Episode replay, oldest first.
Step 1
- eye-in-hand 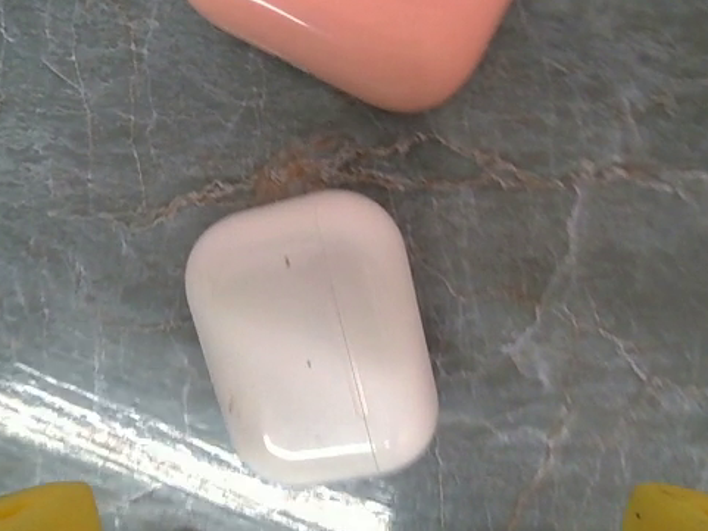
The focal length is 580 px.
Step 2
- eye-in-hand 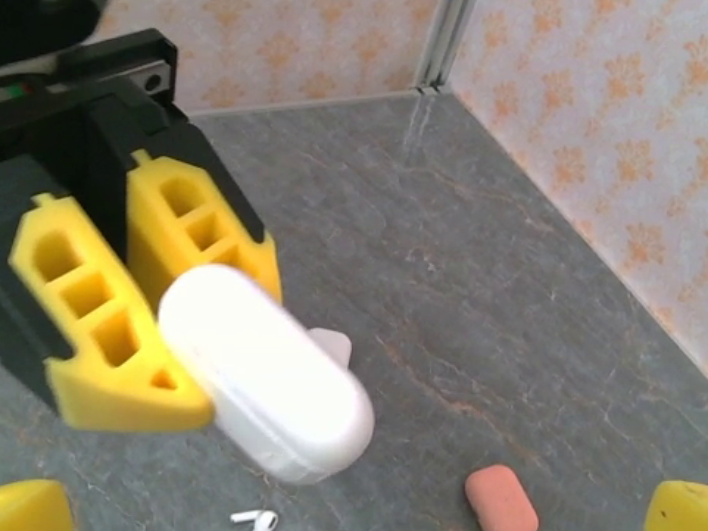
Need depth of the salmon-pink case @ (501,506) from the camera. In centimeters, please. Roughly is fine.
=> 44 cm
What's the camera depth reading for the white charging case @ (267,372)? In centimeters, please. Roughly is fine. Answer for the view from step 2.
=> 13 cm
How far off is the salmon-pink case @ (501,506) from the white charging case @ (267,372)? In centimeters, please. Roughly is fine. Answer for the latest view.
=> 36 cm
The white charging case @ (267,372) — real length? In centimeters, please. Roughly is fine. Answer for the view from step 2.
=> 6 cm
